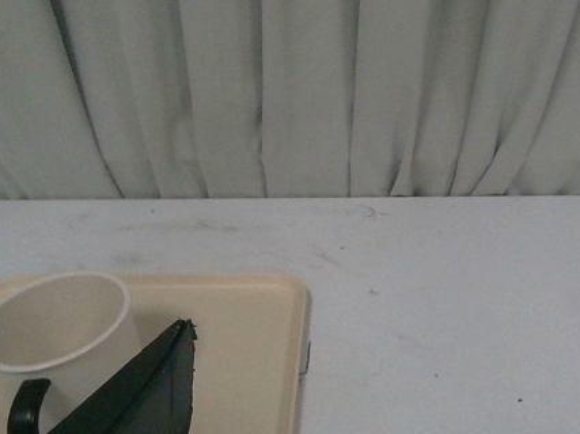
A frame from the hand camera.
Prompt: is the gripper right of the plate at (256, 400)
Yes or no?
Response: Yes.

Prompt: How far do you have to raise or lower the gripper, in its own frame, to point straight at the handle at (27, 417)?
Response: Down by 19cm.

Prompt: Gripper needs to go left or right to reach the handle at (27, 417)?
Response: Left.

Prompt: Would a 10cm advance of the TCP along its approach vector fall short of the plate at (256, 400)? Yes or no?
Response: Yes.

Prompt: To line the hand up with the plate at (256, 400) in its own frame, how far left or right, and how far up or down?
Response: Left by 8cm / down by 26cm.

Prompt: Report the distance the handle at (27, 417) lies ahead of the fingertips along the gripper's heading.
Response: 12cm.

